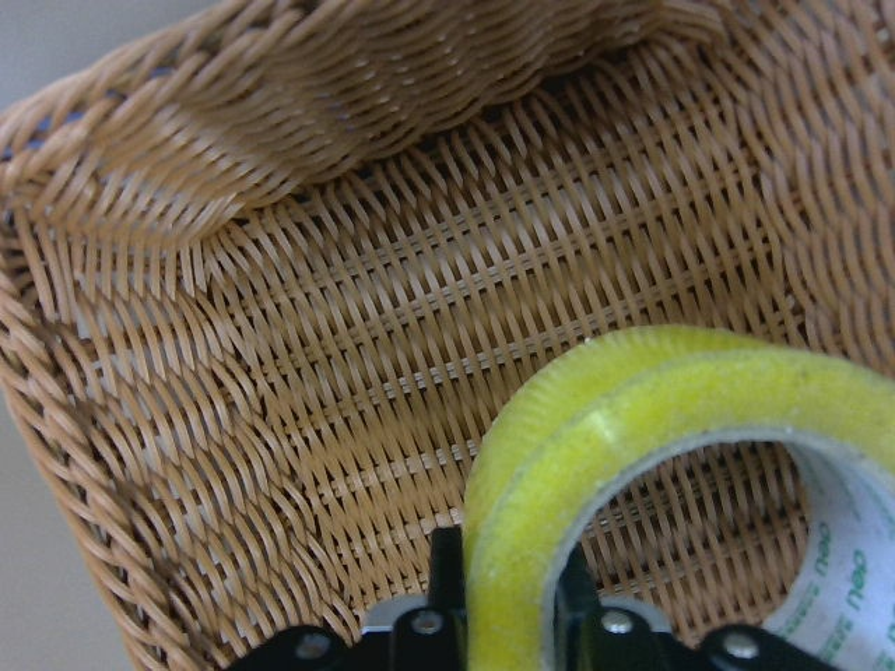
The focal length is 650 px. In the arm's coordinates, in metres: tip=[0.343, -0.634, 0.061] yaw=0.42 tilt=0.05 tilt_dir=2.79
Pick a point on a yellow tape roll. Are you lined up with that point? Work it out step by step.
Yellow tape roll: pixel (709, 385)
Spot straight below the gripper: (501, 570)
Gap right in the picture ≈ 0.041 m
Gap up in the picture ≈ 0.050 m
Picture right, in the arm's axes = (cos(yaw), sin(yaw)) = (cos(0.42), sin(0.42)) = (0.913, 0.408)
Picture up, in the arm's axes = (-sin(yaw), cos(yaw)) = (-0.408, 0.913)
Move = gap right * picture right + gap up * picture up = 0.041 * (0.913, 0.408) + 0.050 * (-0.408, 0.913) = (0.017, 0.062) m
Target = tip + move = (0.343, -0.634) + (0.017, 0.062) = (0.360, -0.572) m
Length of the move = sqrt(0.017^2 + 0.062^2) = 0.064 m
Lined up (within 0.02 m)? 0.064 >= 0.02, so no
